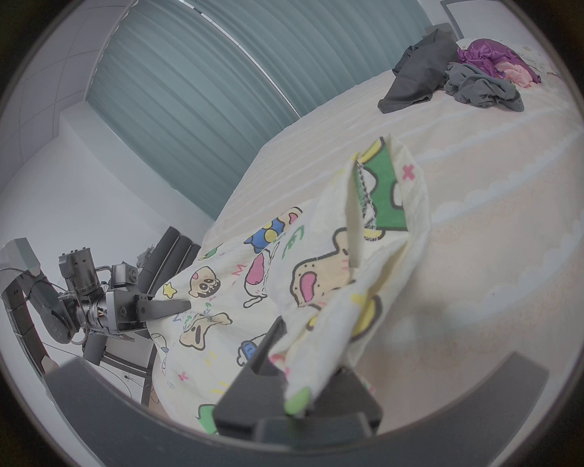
The point at (x=165, y=131) is at a depth of 1.20 metres.
Of the two, the point at (x=216, y=198) and the point at (x=224, y=224), the farther is the point at (x=216, y=198).
Given the point at (x=383, y=132) and the point at (x=161, y=187), the farther one from the lens is the point at (x=161, y=187).
The camera is separated from the point at (x=336, y=124) by 0.39 metres.
The camera's distance to the point at (x=205, y=187) comes out to 1.79 metres.
The distance of the point at (x=224, y=224) from the point at (x=216, y=198) is about 1.74 metres.
